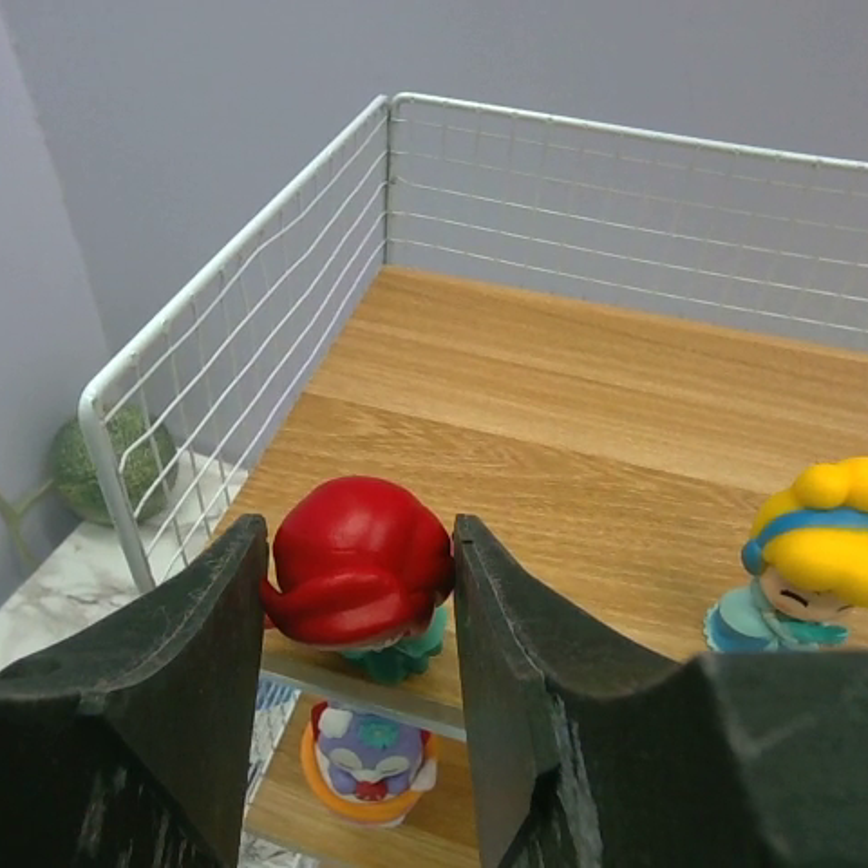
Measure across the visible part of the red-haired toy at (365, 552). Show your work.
True size: about 3.5 cm
Opposite edges: (339, 650), (385, 479)
Size in pixels = sqrt((385 - 339)^2 + (650 - 479)^2) = 177 px
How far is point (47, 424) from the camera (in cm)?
69.8
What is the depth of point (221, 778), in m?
0.09
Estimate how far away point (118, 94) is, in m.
0.55
